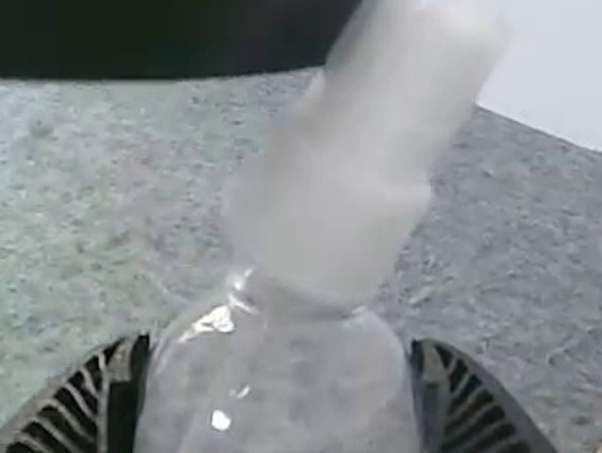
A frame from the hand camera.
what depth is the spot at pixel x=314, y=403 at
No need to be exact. 11 cm
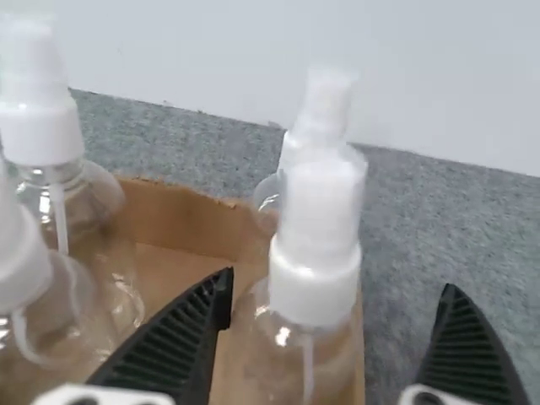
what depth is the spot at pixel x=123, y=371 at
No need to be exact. 8 cm
